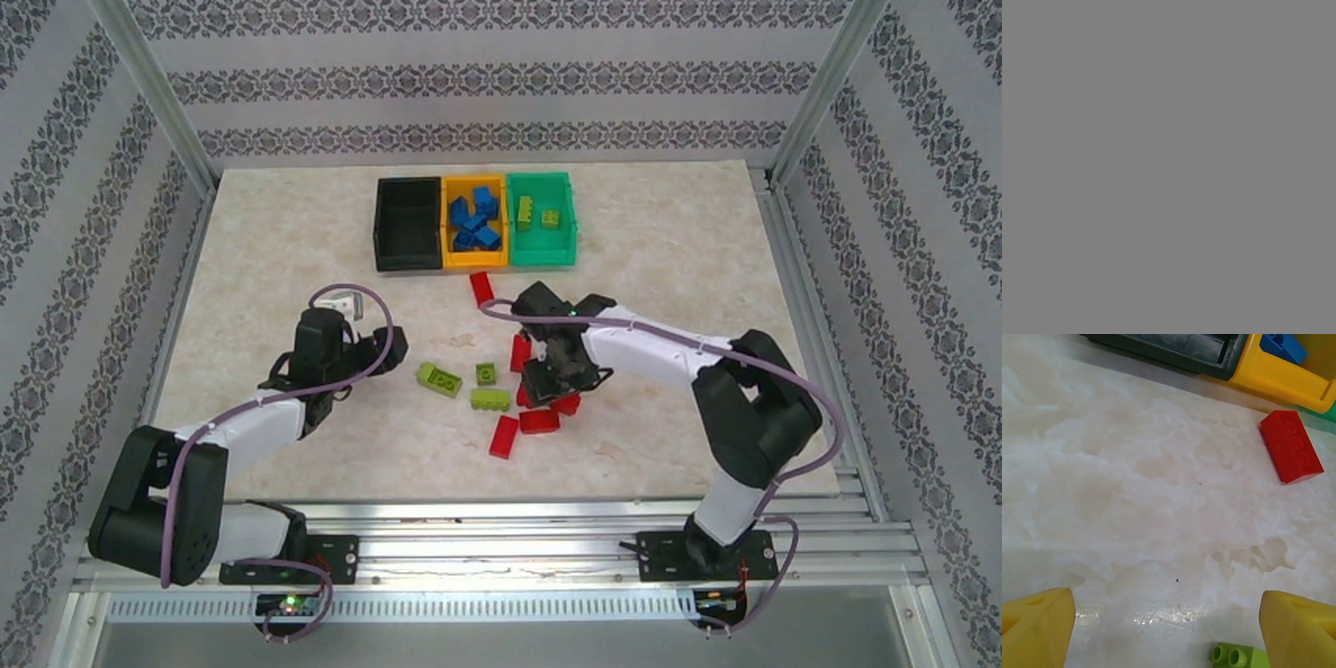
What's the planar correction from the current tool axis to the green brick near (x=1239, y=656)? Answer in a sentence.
It needs 38 mm right and 62 mm down.
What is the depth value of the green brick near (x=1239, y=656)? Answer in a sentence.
I'd estimate 142 mm.
